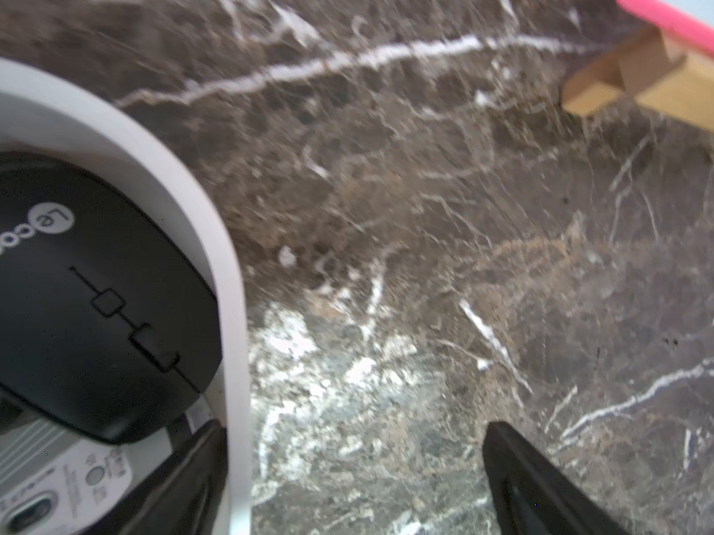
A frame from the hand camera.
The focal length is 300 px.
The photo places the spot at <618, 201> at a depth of 7.5 inches.
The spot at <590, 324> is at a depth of 8.0 inches.
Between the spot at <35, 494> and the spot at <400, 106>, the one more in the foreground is the spot at <35, 494>.
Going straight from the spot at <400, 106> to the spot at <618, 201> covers 6.2 inches.
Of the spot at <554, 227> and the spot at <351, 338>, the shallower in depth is the spot at <351, 338>.
